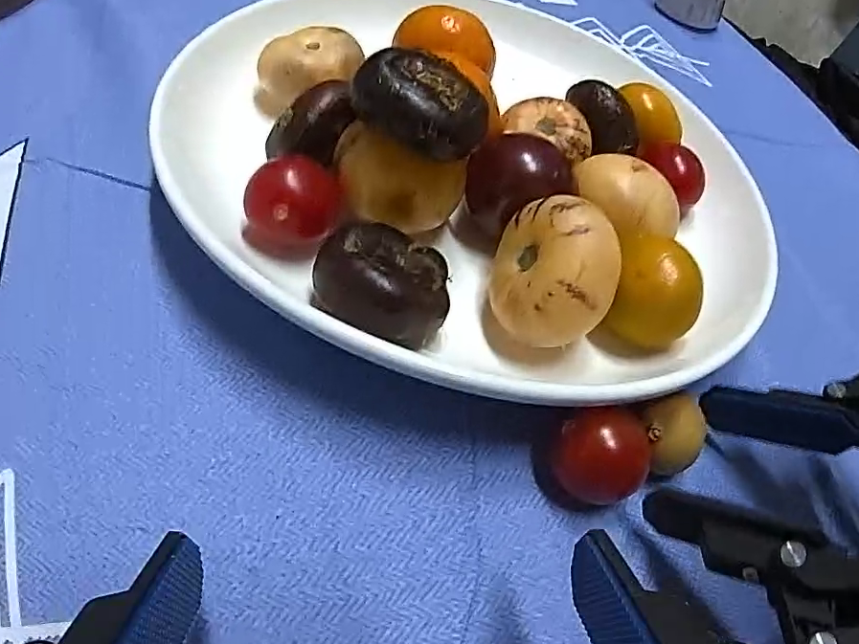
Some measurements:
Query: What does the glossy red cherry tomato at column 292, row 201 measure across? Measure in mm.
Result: 30 millimeters
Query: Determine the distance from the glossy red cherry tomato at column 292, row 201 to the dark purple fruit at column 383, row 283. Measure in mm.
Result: 42 millimeters
